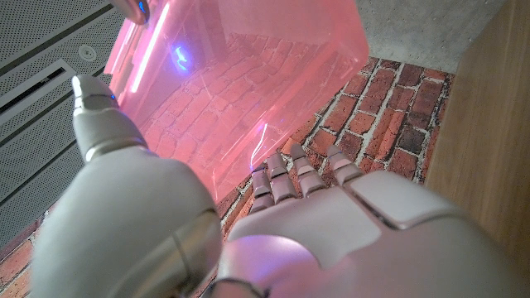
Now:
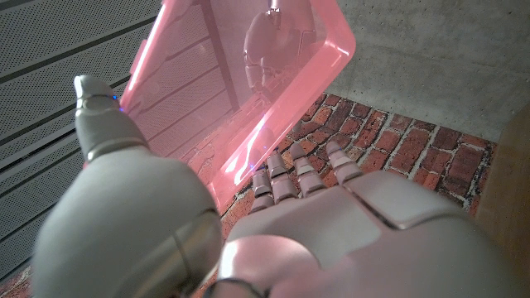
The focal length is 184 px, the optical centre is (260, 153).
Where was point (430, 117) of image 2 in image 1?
[395, 55]
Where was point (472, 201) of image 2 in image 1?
[432, 132]
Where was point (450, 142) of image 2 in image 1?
[414, 79]
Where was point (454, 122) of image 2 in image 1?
[417, 58]
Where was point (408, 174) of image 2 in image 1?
[376, 115]
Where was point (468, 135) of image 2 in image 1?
[429, 69]
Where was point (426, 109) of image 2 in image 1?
[392, 47]
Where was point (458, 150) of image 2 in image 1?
[420, 85]
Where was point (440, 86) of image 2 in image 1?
[405, 19]
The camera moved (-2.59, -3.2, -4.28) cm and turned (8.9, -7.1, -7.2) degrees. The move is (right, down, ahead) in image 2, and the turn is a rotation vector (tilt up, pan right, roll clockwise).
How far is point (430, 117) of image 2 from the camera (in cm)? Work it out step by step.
Match in image 1: (395, 55)
Lens distortion: small, but non-square pixels can throw off triangulation
Depth: about 67.0 cm
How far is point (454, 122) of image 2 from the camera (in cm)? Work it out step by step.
Match in image 1: (417, 58)
Lens distortion: small, but non-square pixels can throw off triangulation
Depth: about 63.3 cm
